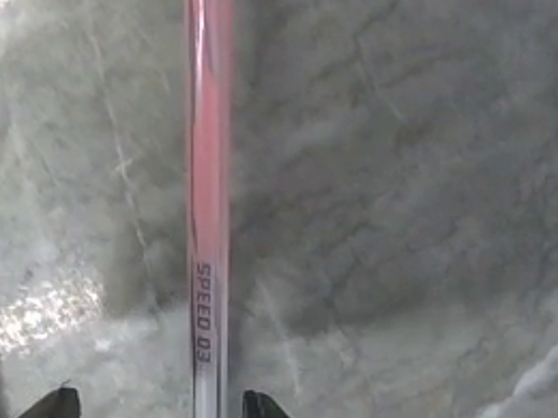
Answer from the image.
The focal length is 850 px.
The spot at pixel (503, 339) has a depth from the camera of 16.3 centimeters.
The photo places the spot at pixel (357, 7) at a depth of 14.0 centimeters.
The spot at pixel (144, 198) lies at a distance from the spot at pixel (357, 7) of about 4.8 centimeters.
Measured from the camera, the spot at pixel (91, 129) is 14.7 centimeters away.
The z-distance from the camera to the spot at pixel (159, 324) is 16.2 centimeters.
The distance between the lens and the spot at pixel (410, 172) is 15.1 centimeters.
